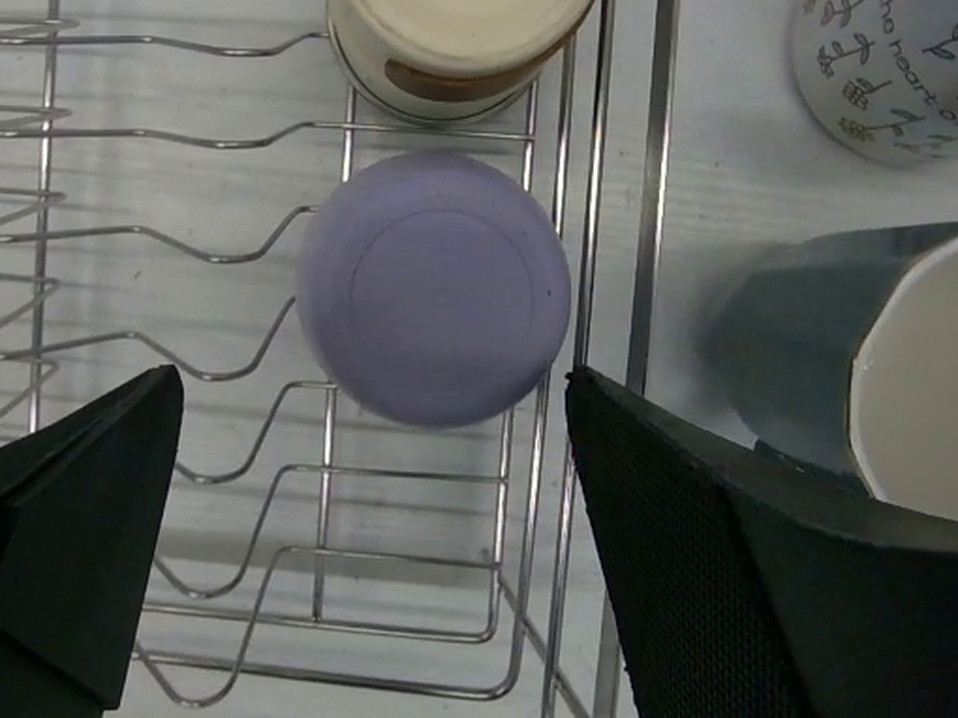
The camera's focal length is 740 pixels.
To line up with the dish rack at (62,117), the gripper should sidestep left.
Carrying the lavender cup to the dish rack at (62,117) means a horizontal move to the left in the frame.
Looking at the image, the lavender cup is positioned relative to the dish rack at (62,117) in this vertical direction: down.
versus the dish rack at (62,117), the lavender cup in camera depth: closer
